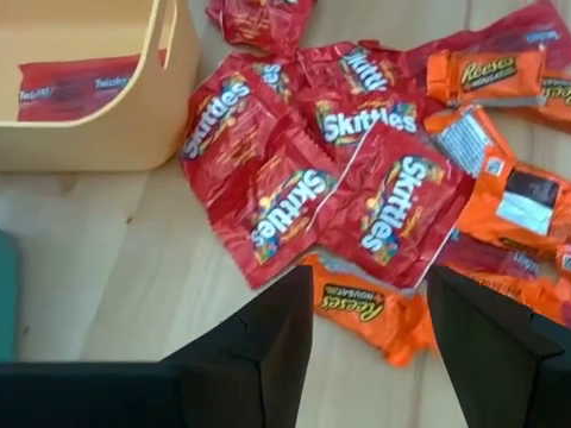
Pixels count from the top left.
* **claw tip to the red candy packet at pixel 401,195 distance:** 11 cm
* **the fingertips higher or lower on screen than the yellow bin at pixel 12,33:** lower
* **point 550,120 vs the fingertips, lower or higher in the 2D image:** higher
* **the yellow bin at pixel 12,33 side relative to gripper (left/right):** left
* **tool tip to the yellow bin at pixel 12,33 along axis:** 22 cm
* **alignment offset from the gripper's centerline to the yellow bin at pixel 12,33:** 26 cm to the left; 9 cm up
